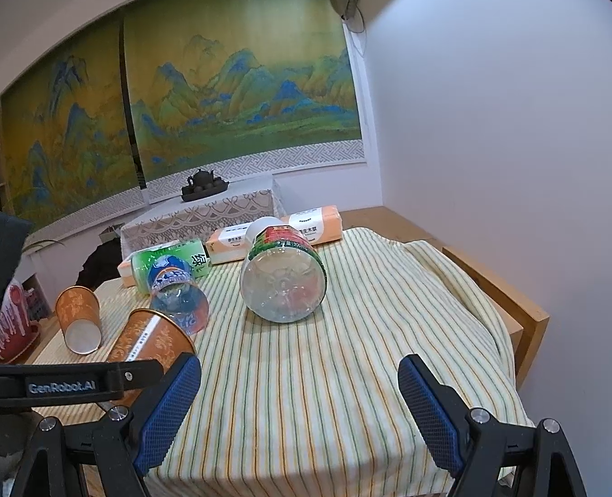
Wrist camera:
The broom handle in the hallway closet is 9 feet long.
Could you estimate how far the surface at column 341, row 128 is from the camera (mm)?

1705 millimetres

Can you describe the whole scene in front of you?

I'm looking at a surface covered with a striped cloth, with paper cups, plastic bottles and some packages lying on it. Behind it, window coverings show a painted landscape of blue and green mountains, and a dark teapot sits in front of them. My two gripper fingers are at the bottom of the view, and a plain pale wall is on the right.

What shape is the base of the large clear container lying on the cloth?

It is round.

Is it the teapot at column 202, row 179 or the surface at column 330, row 221 that's farther from the camera?

The teapot at column 202, row 179

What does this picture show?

It shows a gripper facing a cloth-covered surface with cups, bottles and packages on it, in a room with mountain scenery on the window coverings.

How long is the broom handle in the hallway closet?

The broom handle is 9 feet long.

